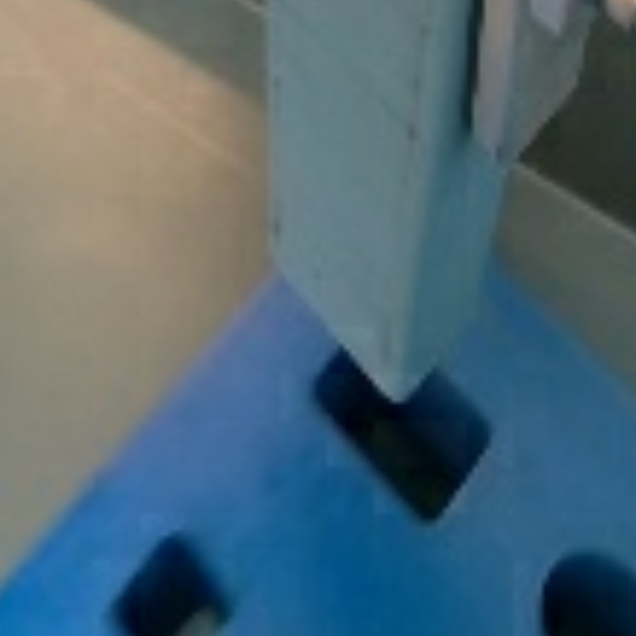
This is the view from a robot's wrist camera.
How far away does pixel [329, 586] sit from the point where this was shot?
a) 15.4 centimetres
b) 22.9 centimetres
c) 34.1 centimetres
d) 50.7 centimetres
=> b)
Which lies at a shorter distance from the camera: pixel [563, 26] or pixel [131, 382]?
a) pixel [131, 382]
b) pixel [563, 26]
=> b)
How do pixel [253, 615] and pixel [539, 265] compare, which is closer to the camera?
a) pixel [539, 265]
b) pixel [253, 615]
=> b)
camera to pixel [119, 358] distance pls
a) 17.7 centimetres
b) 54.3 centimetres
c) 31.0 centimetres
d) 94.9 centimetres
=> c)
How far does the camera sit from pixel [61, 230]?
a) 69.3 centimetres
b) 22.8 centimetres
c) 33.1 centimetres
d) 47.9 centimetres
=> c)
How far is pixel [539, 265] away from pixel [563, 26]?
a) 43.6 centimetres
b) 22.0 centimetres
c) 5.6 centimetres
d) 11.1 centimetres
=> b)
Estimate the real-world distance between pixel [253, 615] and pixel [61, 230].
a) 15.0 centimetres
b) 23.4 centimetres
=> a)
